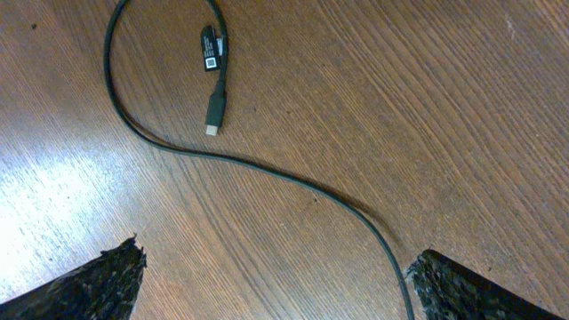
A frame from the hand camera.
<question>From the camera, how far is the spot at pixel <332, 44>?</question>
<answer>About 20.8cm from the camera.</answer>
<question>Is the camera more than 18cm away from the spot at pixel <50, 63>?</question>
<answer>Yes</answer>
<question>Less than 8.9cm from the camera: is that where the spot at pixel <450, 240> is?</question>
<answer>No</answer>
